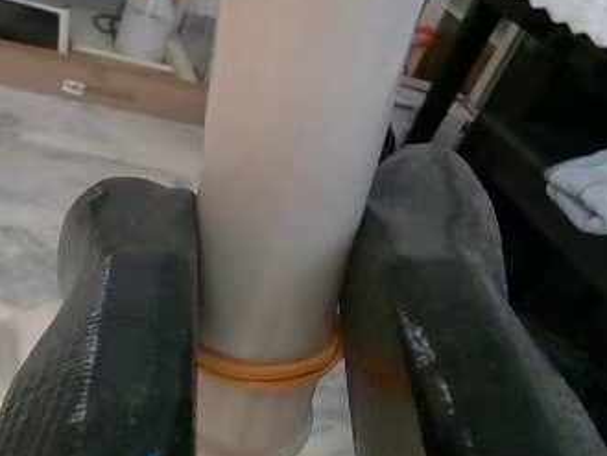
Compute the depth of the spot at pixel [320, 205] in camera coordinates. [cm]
About 8.5 centimeters.
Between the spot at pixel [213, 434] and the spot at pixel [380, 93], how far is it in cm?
It comes to 5.3 centimeters.
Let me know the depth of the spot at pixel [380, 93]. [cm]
Its depth is about 8.1 centimeters.
